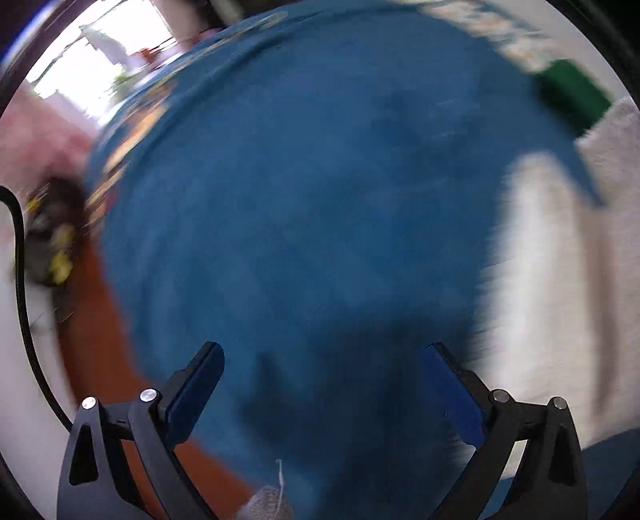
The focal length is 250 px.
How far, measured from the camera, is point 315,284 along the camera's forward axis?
14.6cm

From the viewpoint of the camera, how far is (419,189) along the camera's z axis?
143mm

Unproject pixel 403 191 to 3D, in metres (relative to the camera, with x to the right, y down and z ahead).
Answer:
(0.051, -0.053, 0.145)

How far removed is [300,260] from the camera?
0.150m

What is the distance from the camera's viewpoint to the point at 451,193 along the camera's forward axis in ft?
0.458

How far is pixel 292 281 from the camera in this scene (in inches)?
5.87

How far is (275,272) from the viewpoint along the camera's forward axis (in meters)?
0.152

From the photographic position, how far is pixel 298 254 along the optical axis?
15.1 centimetres

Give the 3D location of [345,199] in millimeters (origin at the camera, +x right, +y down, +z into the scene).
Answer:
(14, -47, 151)

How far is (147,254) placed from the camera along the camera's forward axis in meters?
0.173

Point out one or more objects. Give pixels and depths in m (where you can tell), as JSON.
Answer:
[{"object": "blue bed cover", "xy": [300, 199], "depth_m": 0.156}, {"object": "wooden floor", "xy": [92, 340]}]
